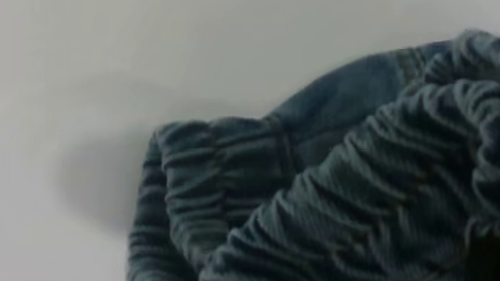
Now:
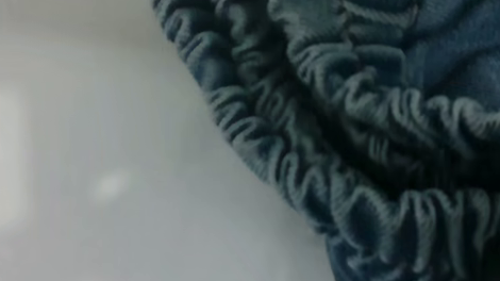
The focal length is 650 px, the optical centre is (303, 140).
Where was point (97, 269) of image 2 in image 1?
out of view
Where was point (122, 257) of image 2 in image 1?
out of view
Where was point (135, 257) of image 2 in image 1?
out of view
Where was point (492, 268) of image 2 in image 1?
on the gripper
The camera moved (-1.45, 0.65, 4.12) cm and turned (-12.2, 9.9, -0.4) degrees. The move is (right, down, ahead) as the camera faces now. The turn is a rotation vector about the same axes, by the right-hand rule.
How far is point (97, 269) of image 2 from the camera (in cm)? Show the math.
Match in image 1: out of view, so can't triangulate
Depth by eye ≈ 17.4 cm
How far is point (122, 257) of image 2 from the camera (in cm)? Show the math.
Match in image 1: out of view, so can't triangulate
Depth by eye ≈ 17.6 cm
